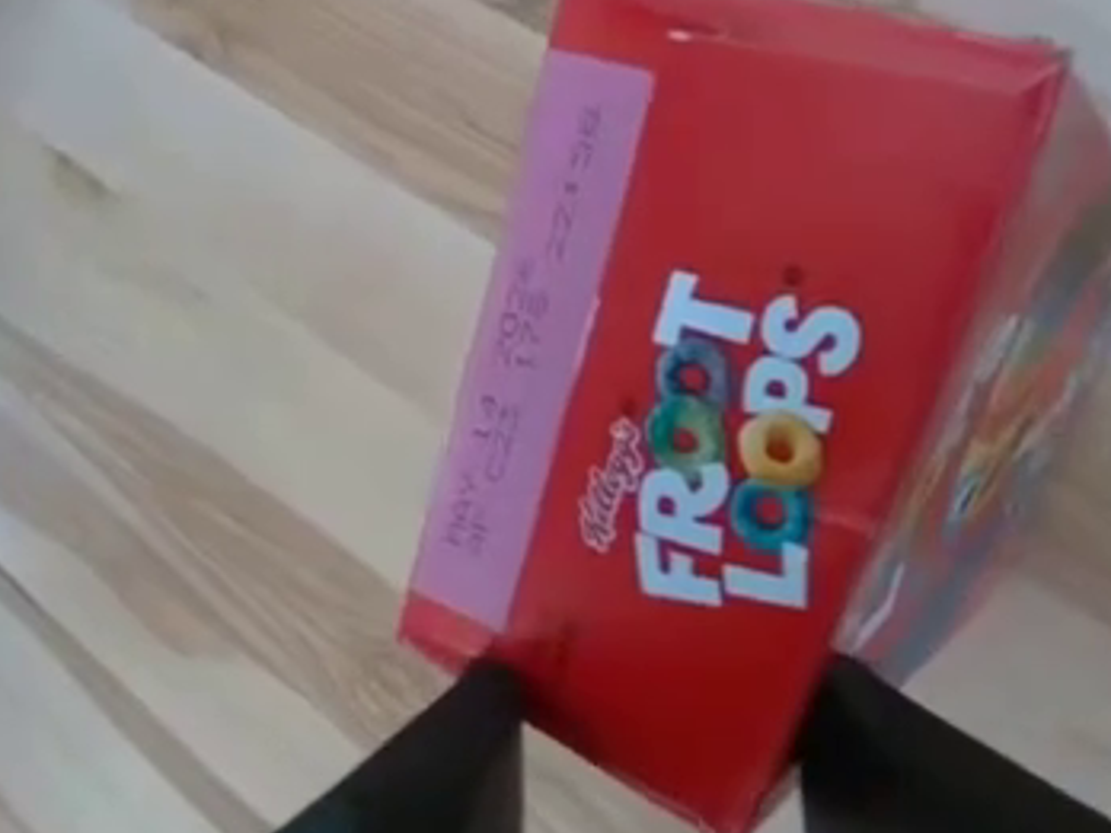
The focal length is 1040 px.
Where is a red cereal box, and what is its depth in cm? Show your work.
Pixel: (834, 225)
Edge pixels: (682, 812), (885, 17)
Size in pixels = √((885 − 682)² + (812 − 17)²) = 821 px
Physical size ≈ 6.6 cm
Distance = focal length × physical size ÷ size in pixels = 1040 × 6.6 ÷ 821 = 8.4 cm
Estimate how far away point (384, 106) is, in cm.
22.2
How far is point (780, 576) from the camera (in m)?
0.09
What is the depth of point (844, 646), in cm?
9.0
